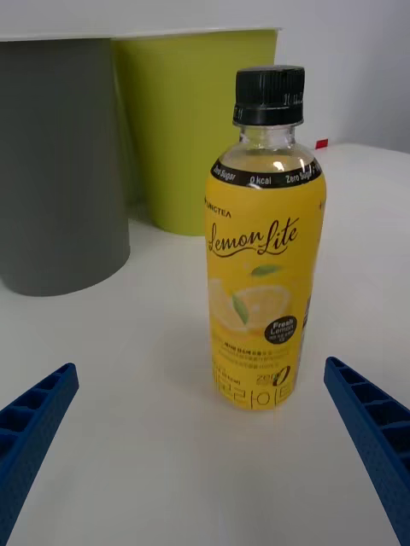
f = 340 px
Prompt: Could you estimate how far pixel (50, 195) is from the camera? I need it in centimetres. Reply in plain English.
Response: The estimated depth of pixel (50, 195) from the camera is 29.8 centimetres.

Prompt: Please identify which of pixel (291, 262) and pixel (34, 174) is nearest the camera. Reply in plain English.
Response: Out of pixel (291, 262) and pixel (34, 174), closest to the camera is pixel (291, 262).

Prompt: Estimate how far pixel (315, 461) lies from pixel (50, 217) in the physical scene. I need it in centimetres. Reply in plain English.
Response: Straight-line distance, pixel (50, 217) to pixel (315, 461): 28.9 centimetres.

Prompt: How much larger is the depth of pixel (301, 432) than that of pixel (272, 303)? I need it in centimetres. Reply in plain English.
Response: The range offset of pixel (301, 432) beyond pixel (272, 303) is 4.2 centimetres.

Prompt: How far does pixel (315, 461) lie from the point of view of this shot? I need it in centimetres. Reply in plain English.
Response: In camera coordinates, pixel (315, 461) has a depth of 20.4 centimetres.

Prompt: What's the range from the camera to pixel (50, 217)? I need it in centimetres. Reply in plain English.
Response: The z-distance from the camera to pixel (50, 217) is 31.0 centimetres.

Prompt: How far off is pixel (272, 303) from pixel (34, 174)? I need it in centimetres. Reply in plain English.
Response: Taking depth into account, pixel (34, 174) and pixel (272, 303) are 23.1 centimetres apart.

